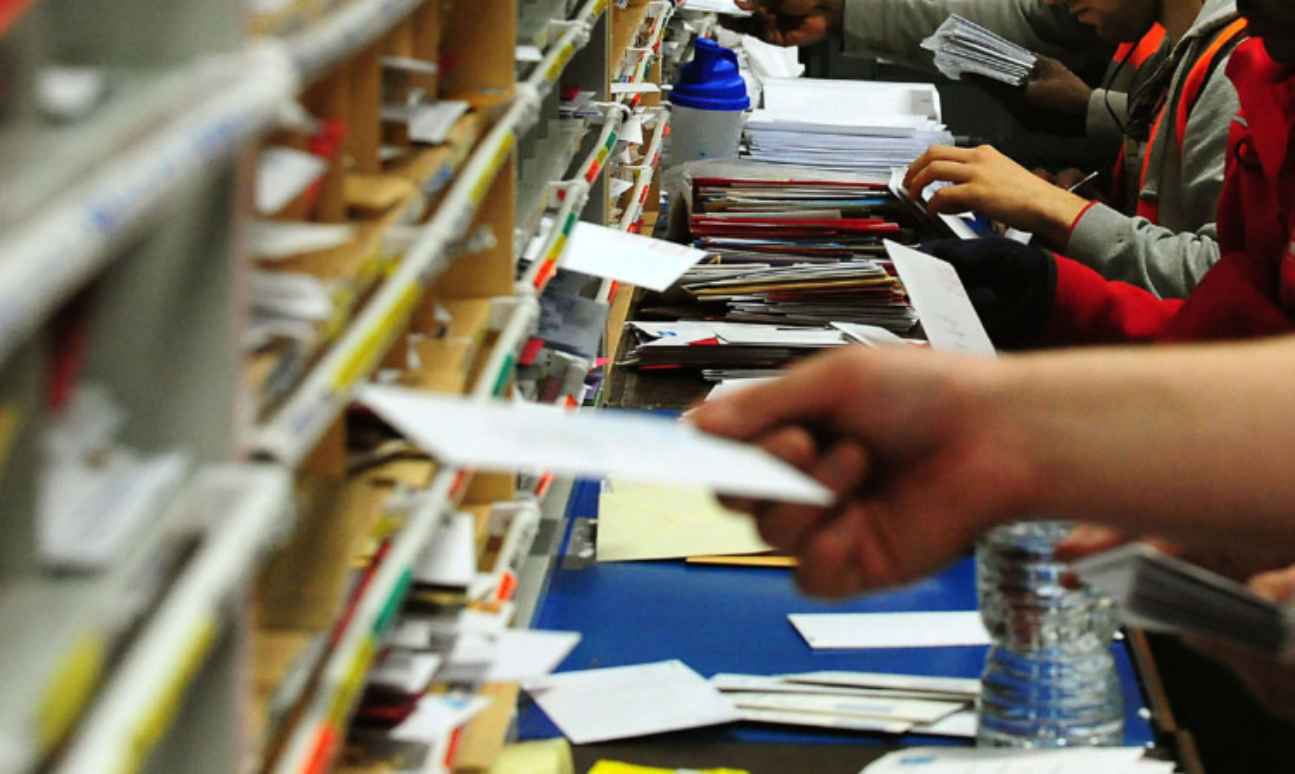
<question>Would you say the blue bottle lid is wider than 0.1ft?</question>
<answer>Yep</answer>
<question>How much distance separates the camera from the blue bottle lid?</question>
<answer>9.8ft</answer>
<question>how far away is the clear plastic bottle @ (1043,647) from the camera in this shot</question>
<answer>5.3ft</answer>
